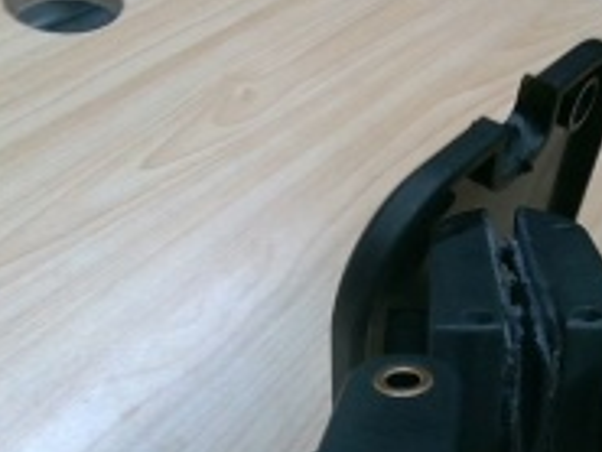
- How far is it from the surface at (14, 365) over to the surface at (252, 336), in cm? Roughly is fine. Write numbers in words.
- Seven centimetres.
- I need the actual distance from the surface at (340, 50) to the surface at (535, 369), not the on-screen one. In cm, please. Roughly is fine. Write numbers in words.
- Thirty centimetres.
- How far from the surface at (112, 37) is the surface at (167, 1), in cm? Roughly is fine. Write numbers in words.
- Four centimetres.
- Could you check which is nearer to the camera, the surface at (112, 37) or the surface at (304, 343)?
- The surface at (304, 343).
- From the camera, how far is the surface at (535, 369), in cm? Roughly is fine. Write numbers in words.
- Eight centimetres.
